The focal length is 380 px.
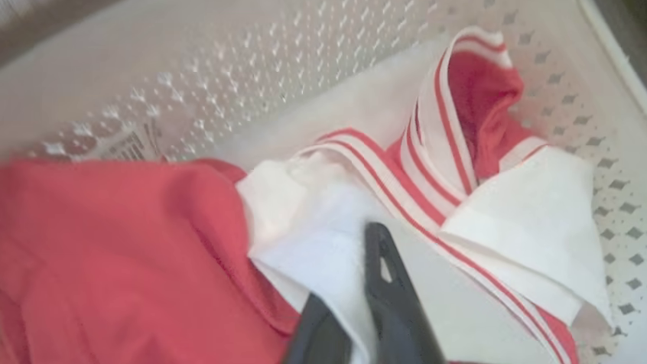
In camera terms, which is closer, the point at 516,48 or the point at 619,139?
the point at 619,139

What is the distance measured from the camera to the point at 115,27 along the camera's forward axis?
12.8 cm

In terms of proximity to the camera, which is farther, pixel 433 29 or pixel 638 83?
pixel 433 29

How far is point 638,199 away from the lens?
16.1 centimetres

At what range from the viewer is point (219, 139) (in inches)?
8.11

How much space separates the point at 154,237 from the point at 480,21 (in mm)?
182

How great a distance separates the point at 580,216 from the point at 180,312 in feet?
0.590

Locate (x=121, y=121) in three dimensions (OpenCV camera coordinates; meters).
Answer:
(-0.079, -0.024, 0.158)

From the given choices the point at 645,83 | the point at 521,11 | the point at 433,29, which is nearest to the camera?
the point at 645,83

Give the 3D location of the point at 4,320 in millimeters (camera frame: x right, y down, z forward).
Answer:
(-119, 52, 150)

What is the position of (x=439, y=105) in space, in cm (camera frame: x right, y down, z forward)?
(5.5, -3.7, 17.3)

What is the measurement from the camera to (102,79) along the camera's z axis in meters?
0.138

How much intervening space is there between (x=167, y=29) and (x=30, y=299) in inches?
4.41

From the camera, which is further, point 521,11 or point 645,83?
point 521,11

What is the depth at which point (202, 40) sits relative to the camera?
148 millimetres

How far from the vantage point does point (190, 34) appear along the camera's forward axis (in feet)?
0.471

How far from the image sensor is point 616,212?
173 millimetres

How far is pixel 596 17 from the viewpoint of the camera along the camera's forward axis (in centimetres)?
14.3

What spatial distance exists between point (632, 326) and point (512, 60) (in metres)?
0.143

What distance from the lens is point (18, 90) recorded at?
0.125 metres

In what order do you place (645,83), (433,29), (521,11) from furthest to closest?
(433,29), (521,11), (645,83)

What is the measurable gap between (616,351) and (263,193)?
175 millimetres

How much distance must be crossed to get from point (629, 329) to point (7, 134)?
260 millimetres
